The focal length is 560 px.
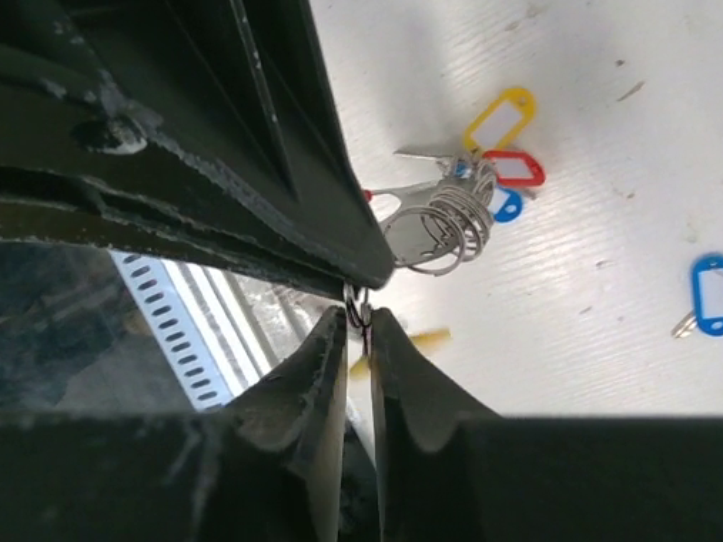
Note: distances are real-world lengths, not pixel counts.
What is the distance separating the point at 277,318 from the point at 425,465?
0.351 metres

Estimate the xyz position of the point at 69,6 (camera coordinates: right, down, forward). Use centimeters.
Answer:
(-4.3, -3.9, 8.1)

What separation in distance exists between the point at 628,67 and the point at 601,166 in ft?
0.174

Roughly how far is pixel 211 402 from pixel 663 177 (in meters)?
0.344

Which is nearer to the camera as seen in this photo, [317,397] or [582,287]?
[317,397]

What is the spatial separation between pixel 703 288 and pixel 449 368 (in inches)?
6.16

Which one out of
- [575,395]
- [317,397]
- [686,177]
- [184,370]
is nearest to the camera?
[317,397]

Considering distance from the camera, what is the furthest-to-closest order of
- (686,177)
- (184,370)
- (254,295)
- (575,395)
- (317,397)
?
(184,370) → (254,295) → (575,395) → (686,177) → (317,397)

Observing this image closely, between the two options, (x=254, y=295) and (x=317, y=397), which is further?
(x=254, y=295)

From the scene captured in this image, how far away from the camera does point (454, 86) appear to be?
1.029 feet

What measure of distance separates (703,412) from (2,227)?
14.70 inches

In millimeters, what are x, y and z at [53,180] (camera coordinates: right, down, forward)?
(-47, -14, 84)

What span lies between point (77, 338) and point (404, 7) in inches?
13.76

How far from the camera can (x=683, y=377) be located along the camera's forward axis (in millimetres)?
331

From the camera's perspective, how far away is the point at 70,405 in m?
0.467

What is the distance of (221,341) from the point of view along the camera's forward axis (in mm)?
410

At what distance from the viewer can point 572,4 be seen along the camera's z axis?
286 millimetres

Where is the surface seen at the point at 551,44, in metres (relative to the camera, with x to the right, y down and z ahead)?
(0.103, -0.123, 0.295)

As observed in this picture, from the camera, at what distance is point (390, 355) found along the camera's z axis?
0.107m

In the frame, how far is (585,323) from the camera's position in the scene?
13.23 inches

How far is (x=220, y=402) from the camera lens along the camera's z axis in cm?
42.6

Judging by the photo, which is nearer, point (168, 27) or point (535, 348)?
point (168, 27)

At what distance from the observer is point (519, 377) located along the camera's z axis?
357 mm
